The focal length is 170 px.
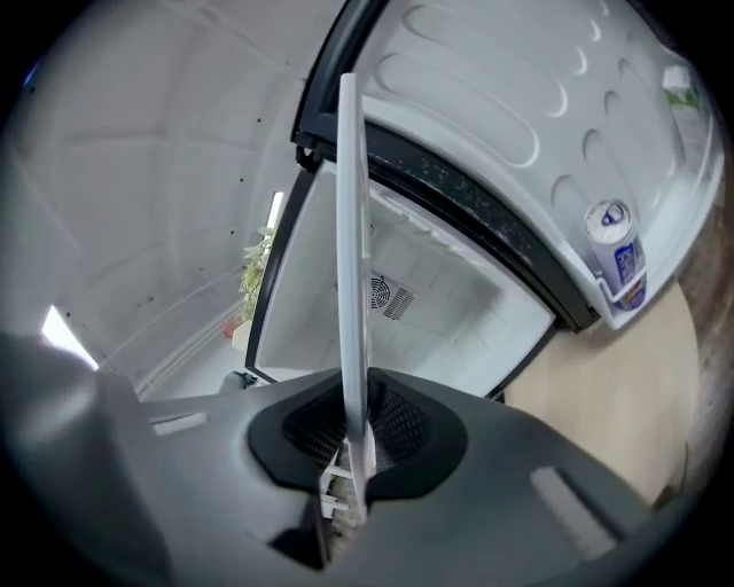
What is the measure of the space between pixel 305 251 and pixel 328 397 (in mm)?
219

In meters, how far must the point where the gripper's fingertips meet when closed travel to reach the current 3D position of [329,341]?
0.384

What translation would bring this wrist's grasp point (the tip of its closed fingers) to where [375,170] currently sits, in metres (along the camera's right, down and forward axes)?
(0.015, -0.164, 0.037)

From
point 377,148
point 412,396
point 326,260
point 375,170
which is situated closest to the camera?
point 412,396

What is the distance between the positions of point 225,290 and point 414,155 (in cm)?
427.0

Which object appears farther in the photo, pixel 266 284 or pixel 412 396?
pixel 266 284

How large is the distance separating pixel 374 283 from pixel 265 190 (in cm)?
430.1

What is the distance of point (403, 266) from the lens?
0.411m

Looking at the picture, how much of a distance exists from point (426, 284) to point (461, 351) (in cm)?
19.4

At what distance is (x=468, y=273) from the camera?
396mm

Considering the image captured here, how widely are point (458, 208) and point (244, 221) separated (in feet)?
14.528

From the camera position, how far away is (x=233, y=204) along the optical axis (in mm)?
2702

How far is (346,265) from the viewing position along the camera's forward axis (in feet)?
0.238

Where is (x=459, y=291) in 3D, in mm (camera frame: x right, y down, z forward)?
(238, 7, 415)

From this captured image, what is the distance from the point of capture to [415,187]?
0.145m

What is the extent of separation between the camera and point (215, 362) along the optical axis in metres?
2.294

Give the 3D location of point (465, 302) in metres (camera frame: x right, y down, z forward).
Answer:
(0.260, 0.034, 0.423)

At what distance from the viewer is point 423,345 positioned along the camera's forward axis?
1.571 ft

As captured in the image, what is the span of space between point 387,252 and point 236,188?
149.01 inches

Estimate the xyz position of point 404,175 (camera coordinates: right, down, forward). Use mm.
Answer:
(33, -101, 136)

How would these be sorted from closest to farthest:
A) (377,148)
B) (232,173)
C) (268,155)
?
(377,148), (232,173), (268,155)

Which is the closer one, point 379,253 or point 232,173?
point 379,253

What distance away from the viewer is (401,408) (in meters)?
0.074

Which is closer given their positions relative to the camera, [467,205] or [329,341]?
[467,205]

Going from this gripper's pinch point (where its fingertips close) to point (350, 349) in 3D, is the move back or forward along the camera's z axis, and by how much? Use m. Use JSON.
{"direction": "back", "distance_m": 0.028}

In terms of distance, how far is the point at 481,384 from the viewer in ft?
0.967

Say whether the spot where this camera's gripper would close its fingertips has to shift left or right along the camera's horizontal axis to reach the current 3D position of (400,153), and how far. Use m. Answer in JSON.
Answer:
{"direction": "right", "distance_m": 0.035}
